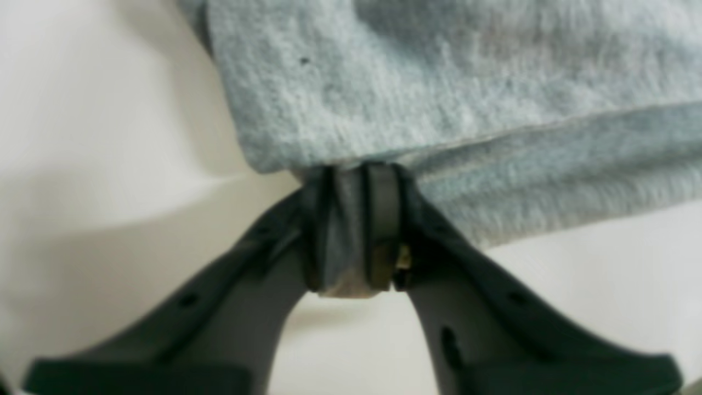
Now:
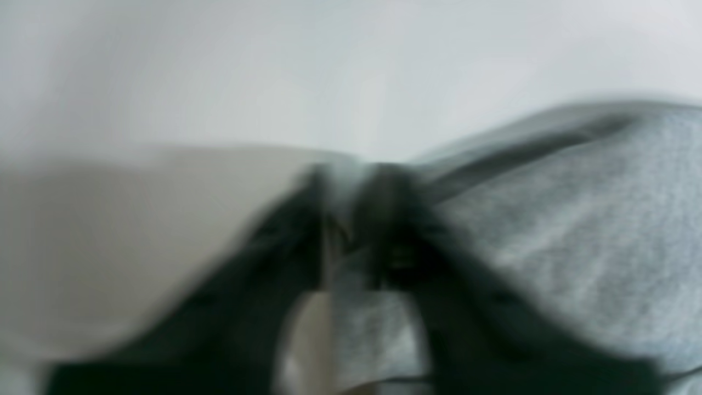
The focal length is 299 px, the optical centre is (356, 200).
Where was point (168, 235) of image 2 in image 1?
[93, 229]
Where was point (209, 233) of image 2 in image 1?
[117, 217]
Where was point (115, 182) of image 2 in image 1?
[44, 201]
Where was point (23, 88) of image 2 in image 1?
out of view
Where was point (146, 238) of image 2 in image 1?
[83, 237]
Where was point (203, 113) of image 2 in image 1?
[66, 120]
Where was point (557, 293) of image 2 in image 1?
[417, 162]
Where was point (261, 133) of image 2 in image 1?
[109, 117]
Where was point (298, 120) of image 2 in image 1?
[128, 92]
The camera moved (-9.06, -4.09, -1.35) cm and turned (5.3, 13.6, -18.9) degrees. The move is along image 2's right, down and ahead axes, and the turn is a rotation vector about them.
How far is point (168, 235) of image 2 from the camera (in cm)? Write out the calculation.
In image 1: (93, 229)
Lens distortion: small
With the camera's turn undone = (93, 229) rotated by (-5.3, -13.6, 18.9) degrees = (-67, 142)
Parallax in x = -67 − 168 = -235 px
Pixels from centre = -67 − 356 = -423 px
Depth = (focal length × move right − pixels from centre × move ahead) ÷ parallax = (299 × (-9.06) − (-423) × (-1.35)) ÷ (-235) = (-2708.94 − 571.05) ÷ (-235) = -3279.99 ÷ (-235) = 14.0 cm
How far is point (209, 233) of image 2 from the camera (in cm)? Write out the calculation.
In image 1: (117, 217)
Lens distortion: small
With the camera's turn undone = (117, 217) rotated by (-5.3, -13.6, 18.9) degrees = (-22, 139)
Parallax in x = -22 − 209 = -231 px
Pixels from centre = -22 − 356 = -378 px
Depth = (focal length × move right − pixels from centre × move ahead) ÷ parallax = (299 × (-9.06) − (-378) × (-1.35)) ÷ (-231) = (-2708.94 − 510.3) ÷ (-231) = -3219.24 ÷ (-231) = 13.9 cm
